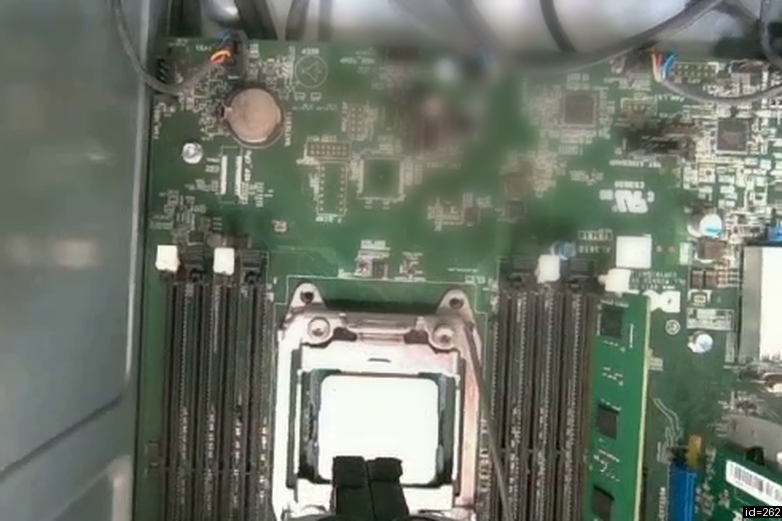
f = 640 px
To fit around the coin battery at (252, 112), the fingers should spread 2.3 cm.
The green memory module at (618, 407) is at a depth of 21.4 cm.
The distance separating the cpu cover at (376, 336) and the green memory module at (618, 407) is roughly 8.6 cm.
